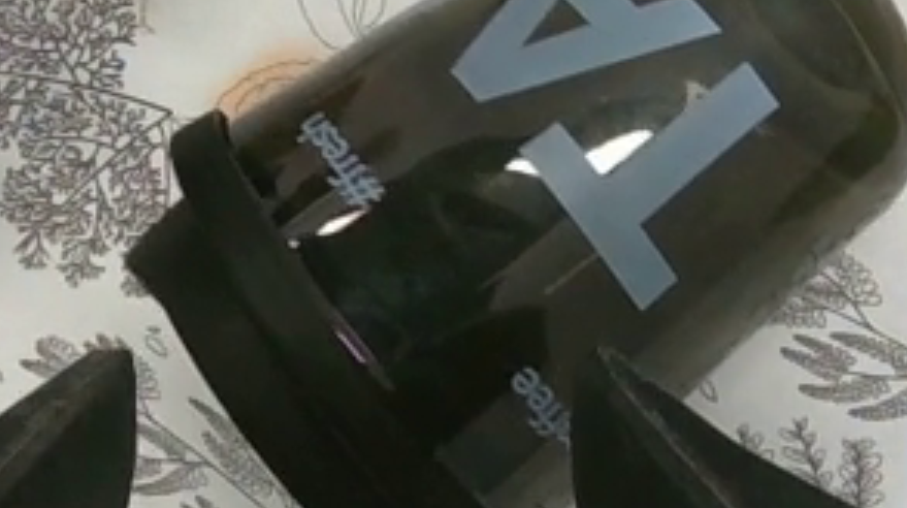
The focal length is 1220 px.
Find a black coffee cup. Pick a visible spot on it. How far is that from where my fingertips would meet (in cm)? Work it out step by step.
Where the fingertips would meet: pixel (349, 381), depth ≈ 14.9 cm
Black coffee cup: pixel (611, 140), depth ≈ 15.8 cm
Ahead = object depth - fingertip depth = 15.8 - 14.9 = 0.9 cm
Right of the fingertips ≈ 3.4 cm
Down from the fingertips ≈ -3.0 cm
Total distance = √(ahead² + right² + down²) = √(0.9² + 3.4² + (-3.0)²) = 4.6 cm
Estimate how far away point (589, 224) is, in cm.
15.7
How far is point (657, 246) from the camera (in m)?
0.160
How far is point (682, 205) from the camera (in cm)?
16.0
